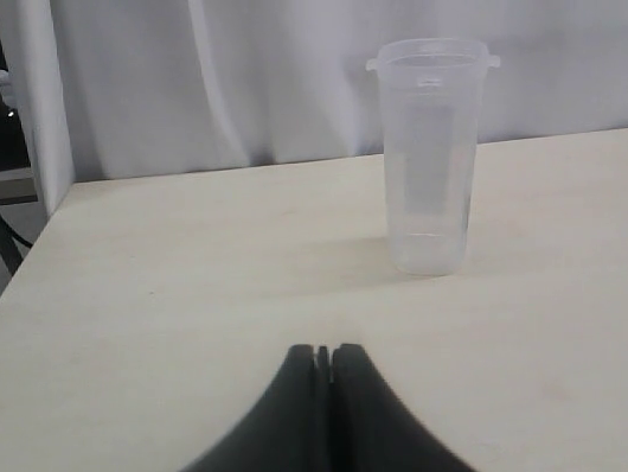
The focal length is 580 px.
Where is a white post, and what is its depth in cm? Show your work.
Pixel: (34, 95)
Endpoints: (17, 109), (63, 98)
Span in pixels = √((63 - 17)² + (109 - 98)²) = 47 px
Actual span ≈ 4.6 cm
Distance from the camera = focal length · actual span / span in pixels = 580 · 4.6 / 47 = 56.8 cm
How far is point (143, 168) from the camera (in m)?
0.66
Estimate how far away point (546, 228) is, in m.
0.52
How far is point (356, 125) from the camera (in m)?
0.67
